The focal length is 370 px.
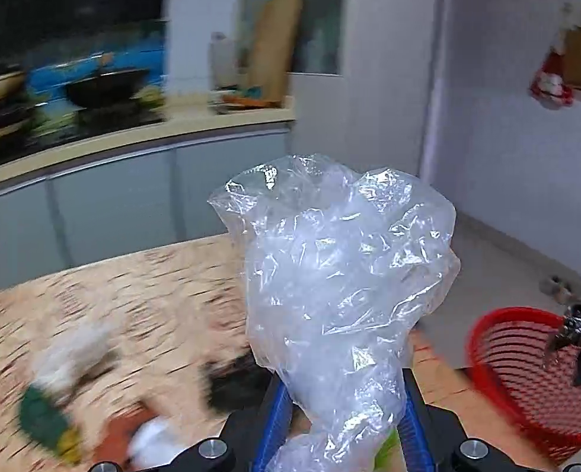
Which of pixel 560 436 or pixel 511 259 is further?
pixel 511 259

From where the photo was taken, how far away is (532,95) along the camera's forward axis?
1603 mm

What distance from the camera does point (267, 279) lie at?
12.4 centimetres

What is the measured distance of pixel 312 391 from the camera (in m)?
0.104

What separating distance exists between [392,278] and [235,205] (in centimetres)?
6.5

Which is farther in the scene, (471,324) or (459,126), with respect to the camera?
(459,126)

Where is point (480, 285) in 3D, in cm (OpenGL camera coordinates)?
(93.0, -22.4, -161.3)

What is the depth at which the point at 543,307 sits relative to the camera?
4.693 feet

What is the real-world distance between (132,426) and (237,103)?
3.567ft

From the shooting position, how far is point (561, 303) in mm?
1451

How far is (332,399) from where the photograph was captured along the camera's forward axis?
102 millimetres

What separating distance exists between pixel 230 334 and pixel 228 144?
32.44 inches

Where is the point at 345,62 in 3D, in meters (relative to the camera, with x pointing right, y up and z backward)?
(0.126, 0.451, -0.861)

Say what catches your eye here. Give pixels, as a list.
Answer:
- crumpled clear plastic bag [340,302]

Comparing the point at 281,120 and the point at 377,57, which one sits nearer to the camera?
the point at 377,57

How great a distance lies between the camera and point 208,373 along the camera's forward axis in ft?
0.810

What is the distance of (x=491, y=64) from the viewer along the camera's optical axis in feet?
5.817

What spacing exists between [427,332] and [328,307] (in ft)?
4.453
